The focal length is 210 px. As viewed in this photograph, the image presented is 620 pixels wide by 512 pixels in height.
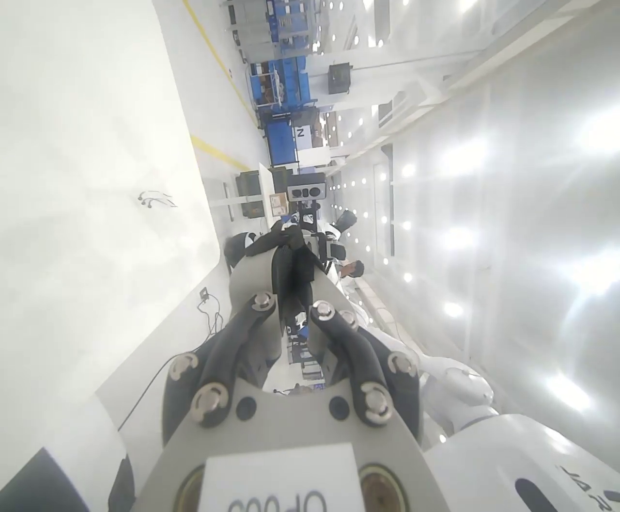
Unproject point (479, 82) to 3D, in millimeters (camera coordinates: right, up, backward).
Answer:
(3190, 3025, -3801)

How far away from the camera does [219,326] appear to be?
2.00 meters

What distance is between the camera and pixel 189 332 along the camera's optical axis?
5.051 ft

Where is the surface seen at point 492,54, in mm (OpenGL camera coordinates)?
(3127, 3217, -3482)

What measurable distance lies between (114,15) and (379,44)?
282.91 inches

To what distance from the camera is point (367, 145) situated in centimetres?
627.6

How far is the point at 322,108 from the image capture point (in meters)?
5.71

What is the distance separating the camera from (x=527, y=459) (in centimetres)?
28.9

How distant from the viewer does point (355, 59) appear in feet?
16.35

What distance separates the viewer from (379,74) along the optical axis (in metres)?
5.15

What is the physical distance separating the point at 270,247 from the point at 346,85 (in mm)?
6600

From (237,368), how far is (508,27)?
589.0 cm

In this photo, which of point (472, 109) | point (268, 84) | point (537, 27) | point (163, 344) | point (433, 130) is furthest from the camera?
point (268, 84)

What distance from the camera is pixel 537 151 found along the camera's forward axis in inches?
123.99

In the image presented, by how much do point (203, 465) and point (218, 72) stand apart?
13.574ft

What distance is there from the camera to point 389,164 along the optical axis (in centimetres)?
585.7

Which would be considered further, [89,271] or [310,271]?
[89,271]

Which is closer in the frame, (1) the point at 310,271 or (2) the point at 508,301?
(1) the point at 310,271

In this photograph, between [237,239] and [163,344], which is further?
[237,239]

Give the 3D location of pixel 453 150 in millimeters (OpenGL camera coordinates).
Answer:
(3063, 2047, -4265)

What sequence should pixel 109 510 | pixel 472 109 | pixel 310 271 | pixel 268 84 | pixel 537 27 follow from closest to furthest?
1. pixel 310 271
2. pixel 109 510
3. pixel 537 27
4. pixel 472 109
5. pixel 268 84

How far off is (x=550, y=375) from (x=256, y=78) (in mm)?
7728

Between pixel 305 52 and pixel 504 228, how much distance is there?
5.44 metres
